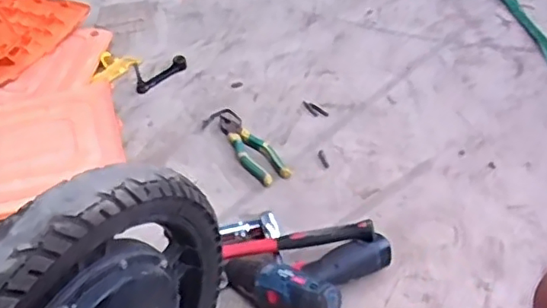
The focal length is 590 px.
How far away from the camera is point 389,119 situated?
110.7 cm

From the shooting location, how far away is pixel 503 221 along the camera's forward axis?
0.922 meters

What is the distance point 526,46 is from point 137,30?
846 mm

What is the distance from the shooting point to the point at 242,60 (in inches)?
48.90

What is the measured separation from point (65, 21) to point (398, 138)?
759 mm

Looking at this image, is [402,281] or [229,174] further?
[229,174]

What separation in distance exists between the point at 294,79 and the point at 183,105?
231mm

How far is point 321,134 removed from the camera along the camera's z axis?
107.0 centimetres

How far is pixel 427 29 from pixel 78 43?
0.766 m

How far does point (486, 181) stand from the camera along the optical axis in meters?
0.981

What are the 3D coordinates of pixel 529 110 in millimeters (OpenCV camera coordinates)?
(478, -81, 1114)

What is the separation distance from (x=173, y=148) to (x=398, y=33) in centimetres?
56.8

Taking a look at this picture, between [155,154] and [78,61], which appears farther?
[78,61]

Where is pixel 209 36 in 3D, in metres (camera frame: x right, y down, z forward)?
(-0.143, -0.262, 1.303)

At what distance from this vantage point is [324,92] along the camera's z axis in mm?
1153

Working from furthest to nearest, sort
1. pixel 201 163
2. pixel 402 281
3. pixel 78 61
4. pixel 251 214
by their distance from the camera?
1. pixel 78 61
2. pixel 201 163
3. pixel 251 214
4. pixel 402 281

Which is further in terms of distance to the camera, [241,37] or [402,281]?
[241,37]

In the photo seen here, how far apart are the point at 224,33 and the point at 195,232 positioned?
30.76 inches

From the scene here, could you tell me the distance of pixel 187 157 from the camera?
1.040 m

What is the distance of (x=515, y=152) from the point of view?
40.37 inches

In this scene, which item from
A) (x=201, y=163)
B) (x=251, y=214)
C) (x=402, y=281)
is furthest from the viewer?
(x=201, y=163)

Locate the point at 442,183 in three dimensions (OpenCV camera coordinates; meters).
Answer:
(0.279, 0.049, 0.983)

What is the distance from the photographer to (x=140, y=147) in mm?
1063
